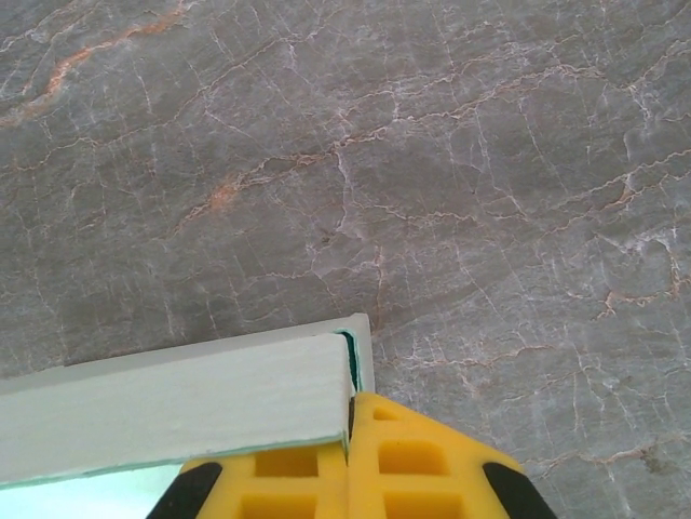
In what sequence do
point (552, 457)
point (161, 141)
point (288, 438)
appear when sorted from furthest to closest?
1. point (161, 141)
2. point (552, 457)
3. point (288, 438)

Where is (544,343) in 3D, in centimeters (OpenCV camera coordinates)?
(9.1, 4.1, 19.7)

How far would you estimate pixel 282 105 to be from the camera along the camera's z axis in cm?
21.4

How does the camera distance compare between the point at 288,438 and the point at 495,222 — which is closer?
the point at 288,438

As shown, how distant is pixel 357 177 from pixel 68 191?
152mm

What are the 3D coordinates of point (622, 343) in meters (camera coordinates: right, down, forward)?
(0.127, 0.041, 0.194)

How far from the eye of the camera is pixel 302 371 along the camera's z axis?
0.088 metres

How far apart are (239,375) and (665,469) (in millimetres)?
205

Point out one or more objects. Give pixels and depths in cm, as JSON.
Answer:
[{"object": "box", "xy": [162, 406], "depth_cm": 8.6}]

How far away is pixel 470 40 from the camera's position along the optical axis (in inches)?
8.27

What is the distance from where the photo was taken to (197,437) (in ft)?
0.242

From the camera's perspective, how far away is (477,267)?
0.661 feet

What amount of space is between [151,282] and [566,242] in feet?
0.671

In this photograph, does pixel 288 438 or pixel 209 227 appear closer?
pixel 288 438

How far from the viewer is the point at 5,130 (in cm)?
22.4

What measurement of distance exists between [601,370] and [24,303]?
28.8 centimetres

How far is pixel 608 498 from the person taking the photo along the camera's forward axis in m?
0.190

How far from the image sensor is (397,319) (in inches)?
7.97
